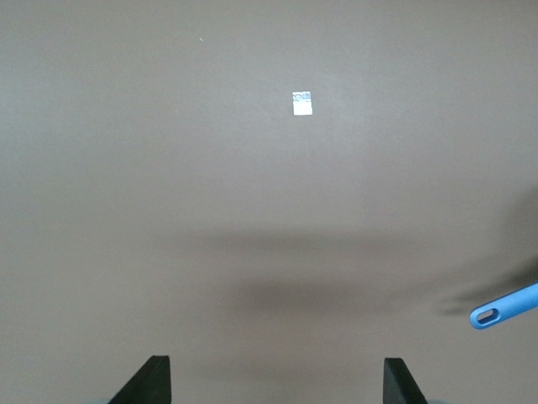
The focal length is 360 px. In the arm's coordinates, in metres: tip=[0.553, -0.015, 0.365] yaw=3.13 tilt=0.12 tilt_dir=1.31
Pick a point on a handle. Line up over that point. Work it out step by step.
Handle: pixel (527, 304)
Spot straight below the gripper: (301, 218)
Gap right in the picture: about 0.282 m
Gap up in the picture: about -0.096 m
Picture right, in the arm's axes = (cos(yaw), sin(yaw)) = (cos(3.13), sin(3.13)) = (-1.000, 0.012)
Picture up, in the arm's axes = (-sin(yaw), cos(yaw)) = (-0.012, -1.000)
Move = gap right * picture right + gap up * picture up = 0.282 * (-1.000, 0.012) + (-0.096) * (-0.012, -1.000) = (-0.281, 0.099) m
New position = tip + move = (0.553, -0.015) + (-0.281, 0.099) = (0.272, 0.084) m
Distance to move = sqrt((-0.281)^2 + 0.099^2) = 0.298 m
Lined up to begin with (within 0.02 m)? 0.298 >= 0.02, so no
